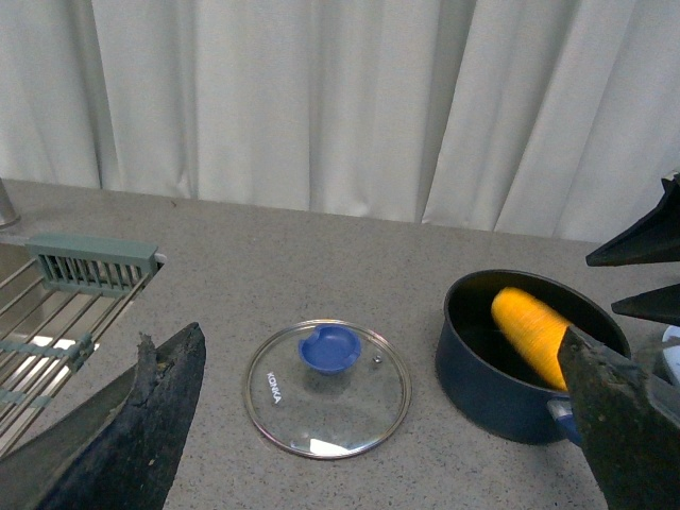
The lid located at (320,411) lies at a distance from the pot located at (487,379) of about 15.8 cm.
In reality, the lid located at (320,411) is 16.7 cm wide.
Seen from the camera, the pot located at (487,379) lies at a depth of 36.9 cm.
